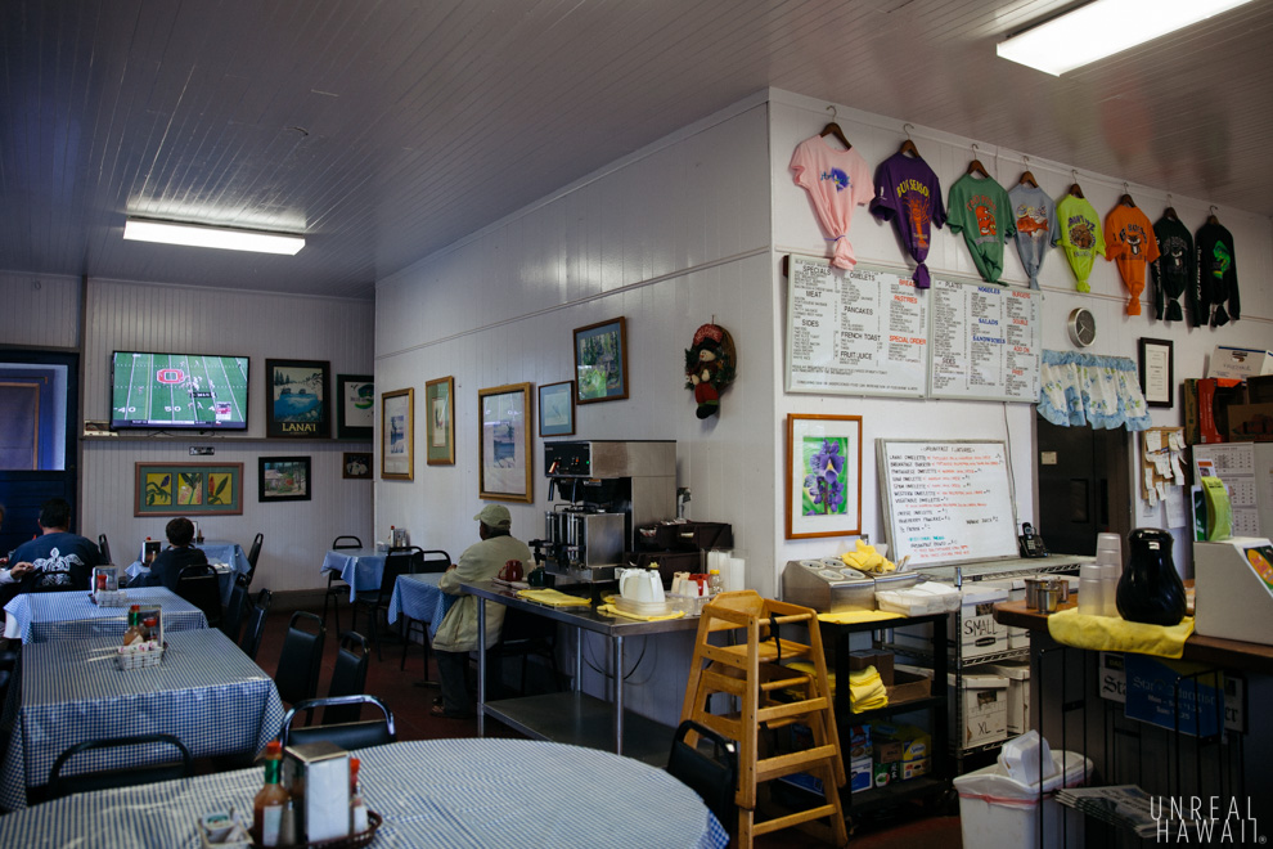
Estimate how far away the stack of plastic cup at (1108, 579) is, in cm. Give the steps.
Edges: (1108, 532), (1108, 616)
Actual size ≈ 27.9 cm
Size in pixels = 616 - 532 = 84 px
Focal length ≈ 890 px
Depth = focal length * actual size / size in pixels = 890 * 27.9 / 84 = 295.6 cm
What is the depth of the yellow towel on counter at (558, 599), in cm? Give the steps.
Edges: (523, 590), (589, 606)
Actual size ≈ 35.1 cm
Size in pixels = sqrt((589 - 523)^2 + (606 - 590)^2) = 68 px
Depth = focal length * actual size / size in pixels = 890 * 35.1 / 68 = 459.4 cm
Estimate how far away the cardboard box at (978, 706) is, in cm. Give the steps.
Edges: (977, 674), (977, 747)
Actual size ≈ 36.0 cm
Size in pixels = 747 - 674 = 73 px
Depth = focal length * actual size / size in pixels = 890 * 36.0 / 73 = 438.9 cm
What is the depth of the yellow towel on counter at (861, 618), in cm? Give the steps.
Edges: (819, 620), (900, 613)
Actual size ≈ 36.5 cm
Size in pixels = sqrt((900 - 819)^2 + (620 - 613)^2) = 81 px
Depth = focal length * actual size / size in pixels = 890 * 36.5 / 81 = 401.0 cm
